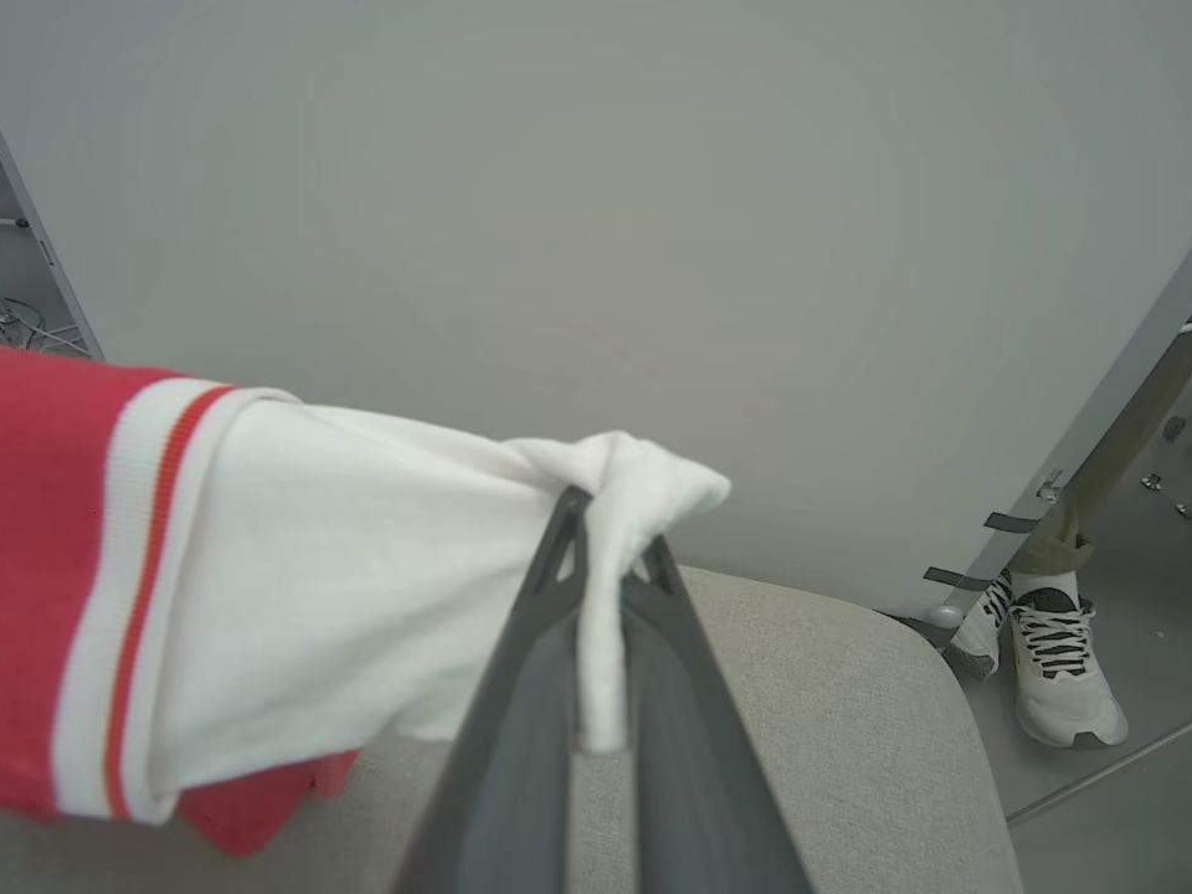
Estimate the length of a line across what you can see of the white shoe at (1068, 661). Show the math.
Actual size: about 23.2 cm
Endpoints: (1063, 575), (1074, 746)
Size in pixels = sqrt((1074 - 1063)^2 + (746 - 575)^2) = 171 px
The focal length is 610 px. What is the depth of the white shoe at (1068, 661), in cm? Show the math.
Distance from the camera = focal length * actual size / size in pixels = 610 * 23.2 / 171 = 82.8 cm
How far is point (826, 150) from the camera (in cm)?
45.9
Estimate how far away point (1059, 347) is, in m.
0.492
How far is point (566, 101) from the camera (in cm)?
49.2
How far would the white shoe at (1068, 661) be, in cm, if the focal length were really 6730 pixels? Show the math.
Distance from the camera = focal length * actual size / size in pixels = 6730 * 23.2 / 171 = 913.1 cm
